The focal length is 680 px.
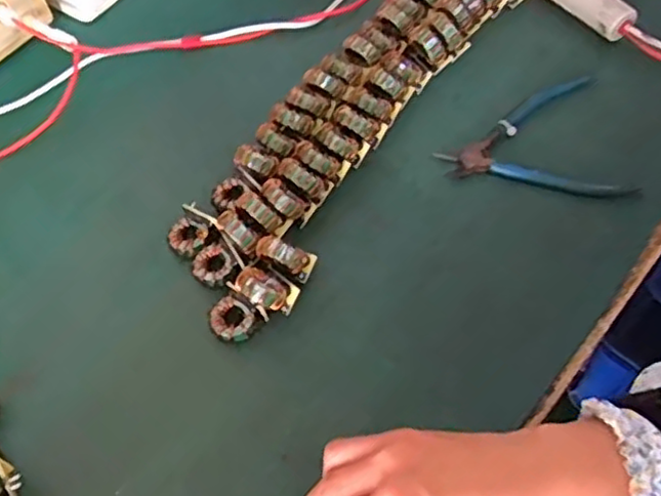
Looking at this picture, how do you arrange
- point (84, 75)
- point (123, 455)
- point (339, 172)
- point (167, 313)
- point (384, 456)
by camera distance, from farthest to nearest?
point (84, 75), point (339, 172), point (167, 313), point (123, 455), point (384, 456)

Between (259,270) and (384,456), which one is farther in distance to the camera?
(259,270)

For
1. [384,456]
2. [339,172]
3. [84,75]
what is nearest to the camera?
[384,456]

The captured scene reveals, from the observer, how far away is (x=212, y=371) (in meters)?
0.471

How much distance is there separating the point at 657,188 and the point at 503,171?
0.114 m

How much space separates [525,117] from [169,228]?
12.08 inches

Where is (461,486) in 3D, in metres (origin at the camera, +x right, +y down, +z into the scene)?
(0.063, 0.115, 0.329)

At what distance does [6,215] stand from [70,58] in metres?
0.169

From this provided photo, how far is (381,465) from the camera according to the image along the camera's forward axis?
0.346 meters

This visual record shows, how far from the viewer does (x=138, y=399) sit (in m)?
0.468

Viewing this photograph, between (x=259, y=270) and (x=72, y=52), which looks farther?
(x=72, y=52)

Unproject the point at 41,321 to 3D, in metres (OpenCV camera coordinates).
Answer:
(-0.221, 0.056, 0.503)

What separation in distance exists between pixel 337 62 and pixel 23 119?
28.4cm

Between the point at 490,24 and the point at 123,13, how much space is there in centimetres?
37.6

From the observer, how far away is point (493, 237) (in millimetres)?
523

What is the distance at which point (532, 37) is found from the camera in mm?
628

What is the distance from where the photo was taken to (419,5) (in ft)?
2.067

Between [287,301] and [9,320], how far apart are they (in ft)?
0.711

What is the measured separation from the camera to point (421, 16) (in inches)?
24.89

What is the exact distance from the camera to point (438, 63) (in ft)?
1.995

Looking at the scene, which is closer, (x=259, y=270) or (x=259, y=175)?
(x=259, y=270)

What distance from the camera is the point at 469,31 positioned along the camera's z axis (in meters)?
0.631

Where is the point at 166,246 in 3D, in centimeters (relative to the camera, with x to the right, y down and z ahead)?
(-13.0, -0.1, 52.7)
